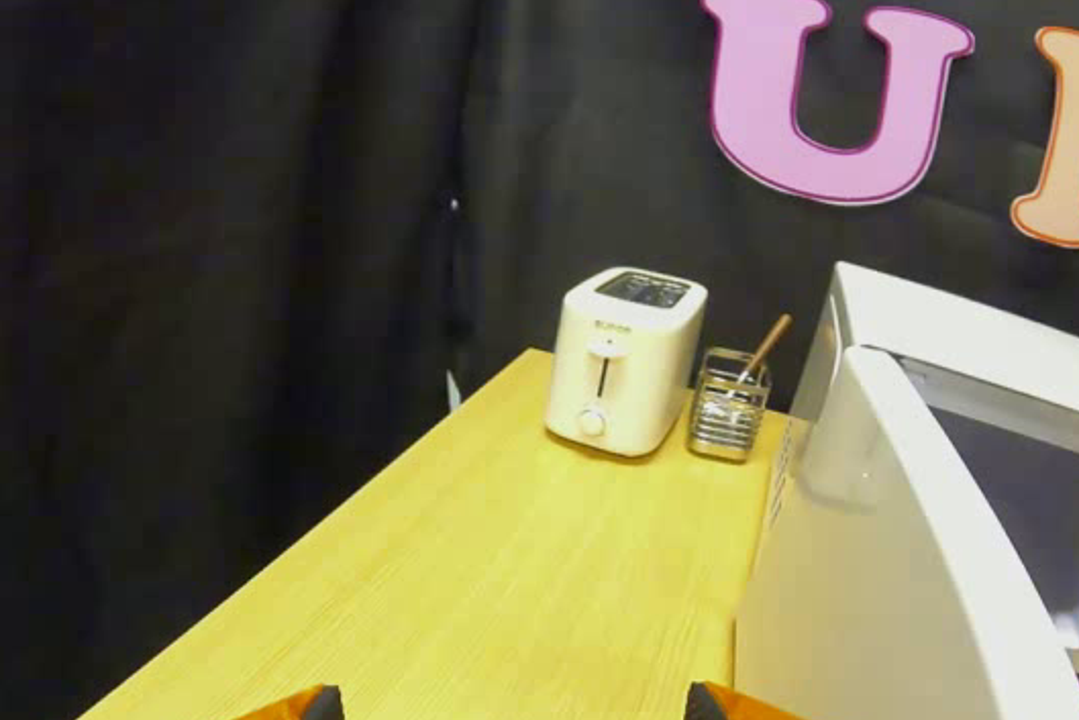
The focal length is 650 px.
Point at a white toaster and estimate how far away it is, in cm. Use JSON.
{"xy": [631, 306], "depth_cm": 57.5}
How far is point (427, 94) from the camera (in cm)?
69.9
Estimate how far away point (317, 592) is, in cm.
40.9
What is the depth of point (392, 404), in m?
0.86
